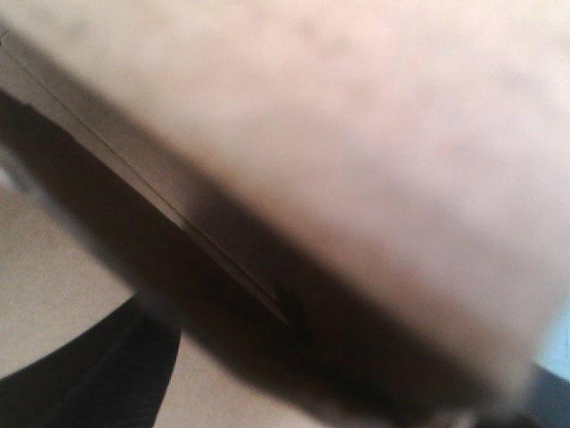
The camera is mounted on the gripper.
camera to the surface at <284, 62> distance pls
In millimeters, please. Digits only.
240
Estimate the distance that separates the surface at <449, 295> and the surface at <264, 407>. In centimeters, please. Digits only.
9.7
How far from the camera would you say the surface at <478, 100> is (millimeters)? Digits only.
227
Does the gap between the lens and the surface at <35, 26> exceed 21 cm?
Yes.
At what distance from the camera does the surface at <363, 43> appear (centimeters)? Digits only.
24.1
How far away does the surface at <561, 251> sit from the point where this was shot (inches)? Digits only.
8.1
